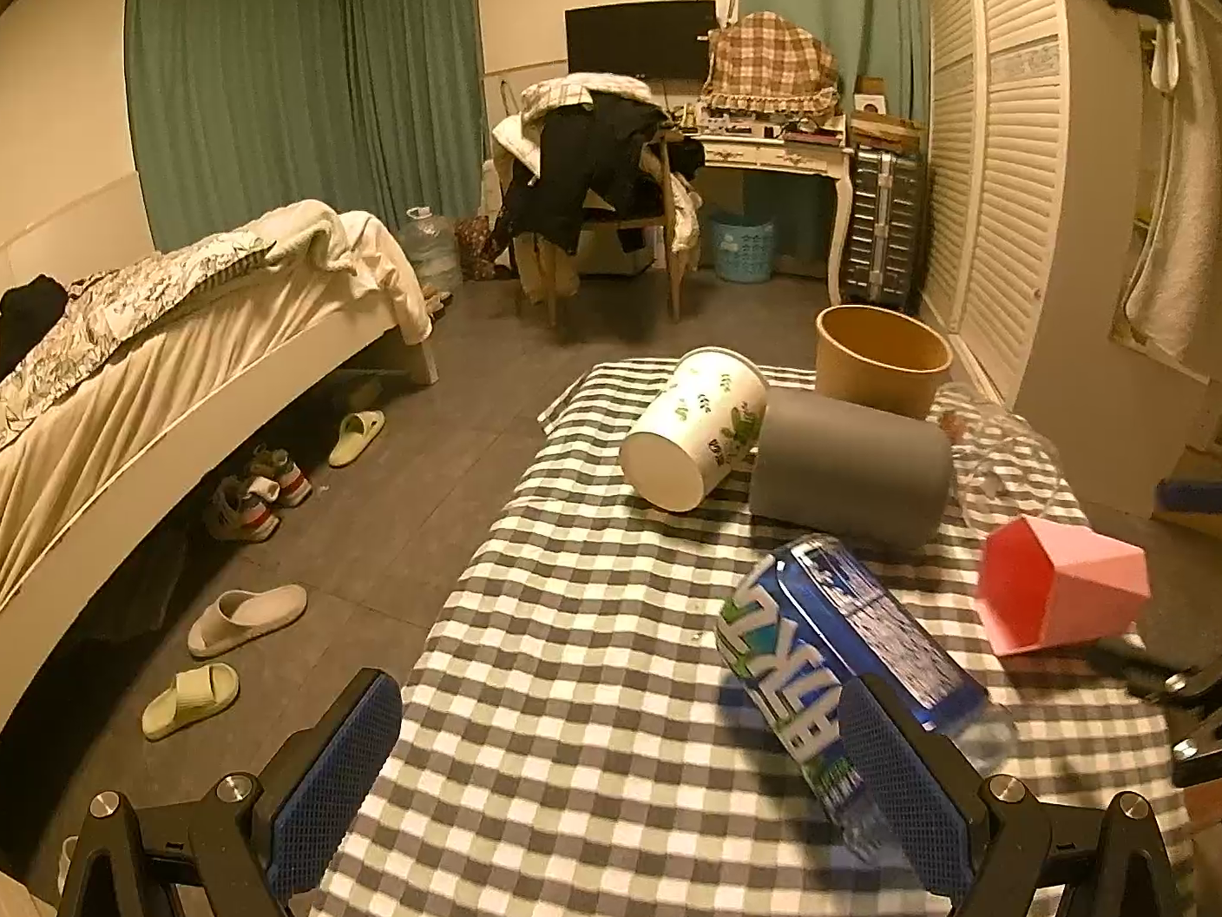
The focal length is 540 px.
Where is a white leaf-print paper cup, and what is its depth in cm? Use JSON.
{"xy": [693, 438], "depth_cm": 27.0}
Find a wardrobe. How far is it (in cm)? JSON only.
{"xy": [1011, 188], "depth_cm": 97.8}
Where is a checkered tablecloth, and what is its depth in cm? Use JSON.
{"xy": [602, 762], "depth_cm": 19.6}
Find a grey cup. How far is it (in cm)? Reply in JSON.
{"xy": [851, 468], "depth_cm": 24.1}
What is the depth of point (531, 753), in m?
0.201
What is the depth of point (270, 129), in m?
1.831
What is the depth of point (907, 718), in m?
0.086
